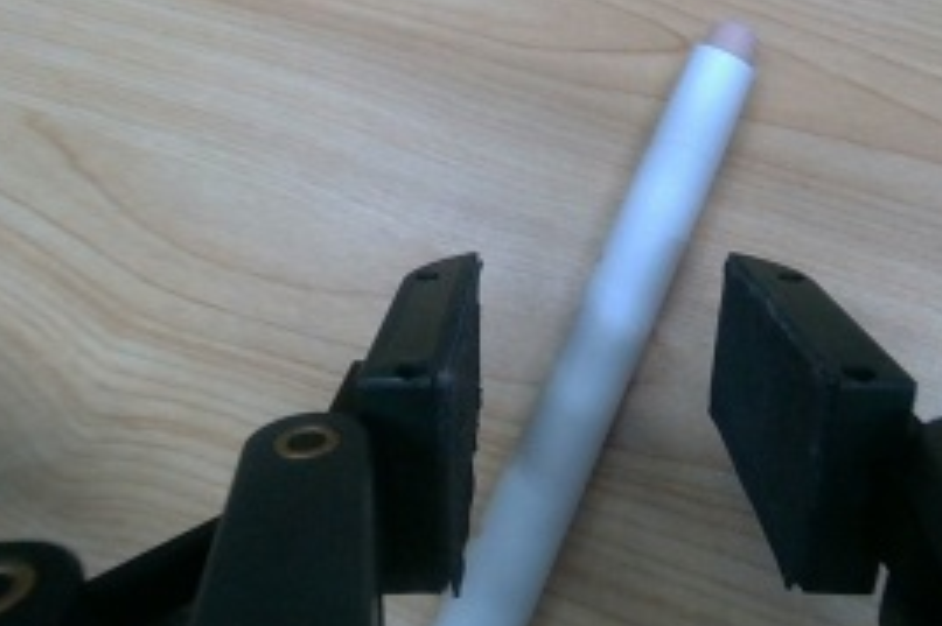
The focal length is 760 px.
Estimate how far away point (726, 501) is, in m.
0.119
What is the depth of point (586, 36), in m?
0.154
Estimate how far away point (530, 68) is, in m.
0.152
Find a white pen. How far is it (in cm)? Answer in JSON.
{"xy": [572, 428], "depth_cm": 11.6}
